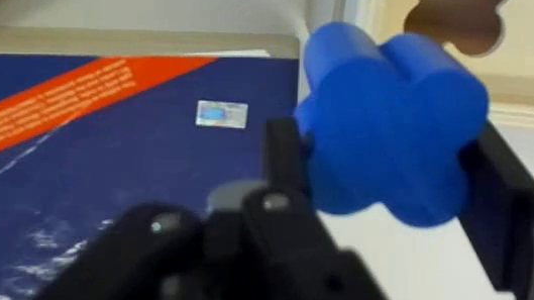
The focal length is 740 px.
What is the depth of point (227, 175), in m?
0.392
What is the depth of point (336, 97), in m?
0.152
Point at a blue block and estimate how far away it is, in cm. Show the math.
Position in the image: (393, 111)
Edge pixels: (296, 112), (474, 139)
Size in the image = √((474 - 296)² + (139 - 112)²) = 180 px
Physical size ≈ 3.7 cm
Depth = focal length × physical size / size in the image = 740 × 3.7 / 180 = 15.2 cm
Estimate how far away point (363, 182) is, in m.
0.154
